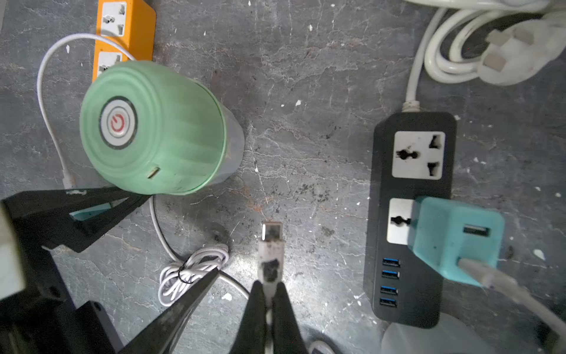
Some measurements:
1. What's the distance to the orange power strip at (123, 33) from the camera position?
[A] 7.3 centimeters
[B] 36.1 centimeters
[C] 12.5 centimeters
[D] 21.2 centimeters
[D] 21.2 centimeters
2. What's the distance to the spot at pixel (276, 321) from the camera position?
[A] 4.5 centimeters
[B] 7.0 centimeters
[B] 7.0 centimeters
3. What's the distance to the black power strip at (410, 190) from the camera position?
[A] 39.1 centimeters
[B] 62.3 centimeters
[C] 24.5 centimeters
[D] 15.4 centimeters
[D] 15.4 centimeters
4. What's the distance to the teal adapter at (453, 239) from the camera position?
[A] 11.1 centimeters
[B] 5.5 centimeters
[A] 11.1 centimeters
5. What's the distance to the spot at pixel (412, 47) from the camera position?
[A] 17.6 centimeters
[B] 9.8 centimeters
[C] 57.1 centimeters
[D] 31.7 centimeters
[A] 17.6 centimeters
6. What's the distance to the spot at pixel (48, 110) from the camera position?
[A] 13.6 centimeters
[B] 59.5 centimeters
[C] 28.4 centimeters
[C] 28.4 centimeters
